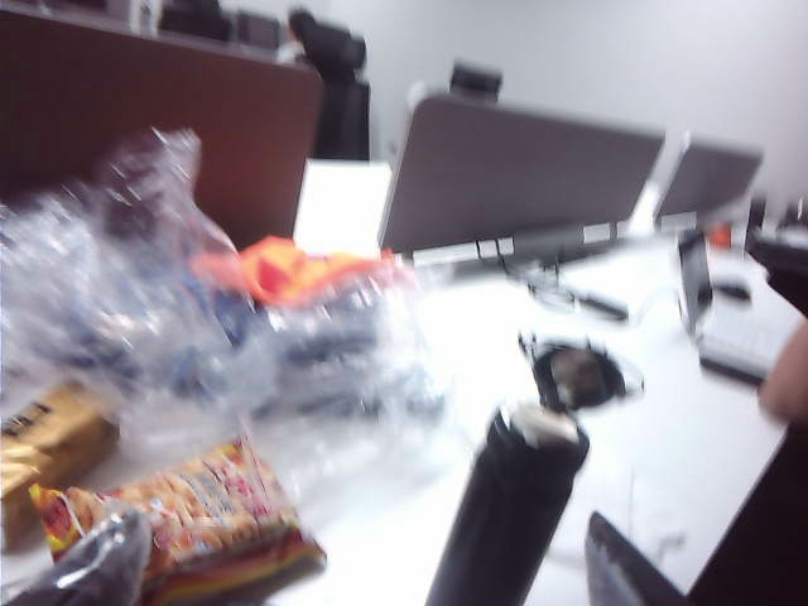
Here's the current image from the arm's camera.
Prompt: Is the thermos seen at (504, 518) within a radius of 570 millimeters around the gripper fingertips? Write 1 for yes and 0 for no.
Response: 1

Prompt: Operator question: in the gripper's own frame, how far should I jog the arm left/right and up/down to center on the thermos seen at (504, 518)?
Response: right: 61 millimeters / down: 200 millimeters

